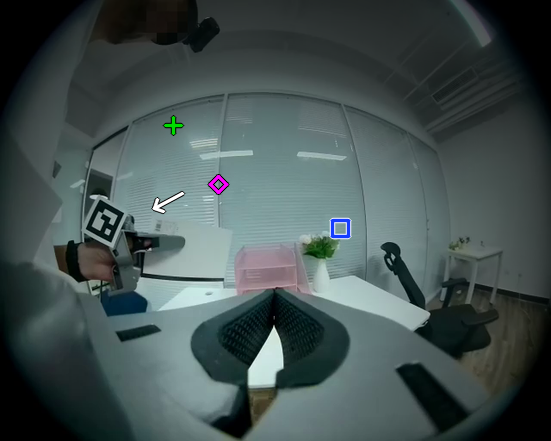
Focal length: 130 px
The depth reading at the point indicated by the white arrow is 29.7 in.
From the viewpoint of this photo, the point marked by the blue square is 35.0 in away.
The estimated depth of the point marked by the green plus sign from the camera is 31.4 in.
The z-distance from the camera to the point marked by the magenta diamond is 31.8 in.
